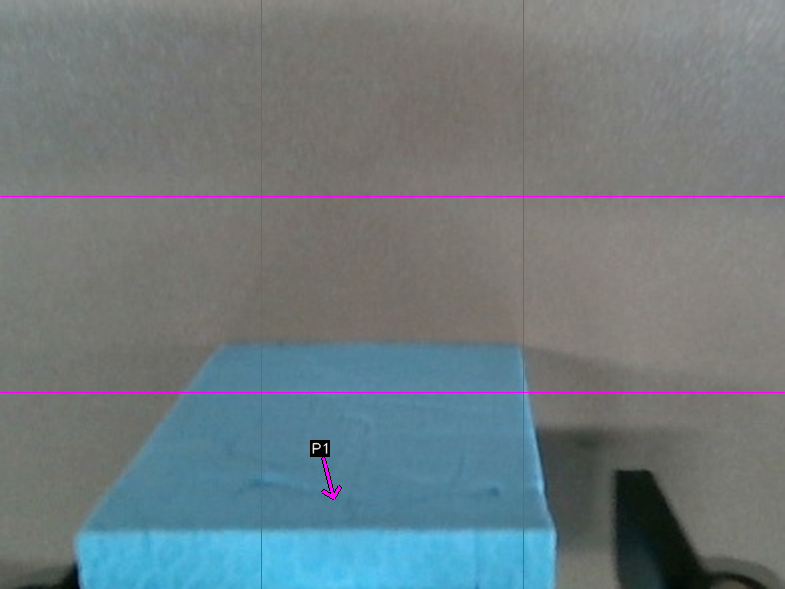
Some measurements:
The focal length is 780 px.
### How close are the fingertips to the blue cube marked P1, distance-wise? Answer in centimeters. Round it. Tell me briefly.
It measures 7 centimeters.

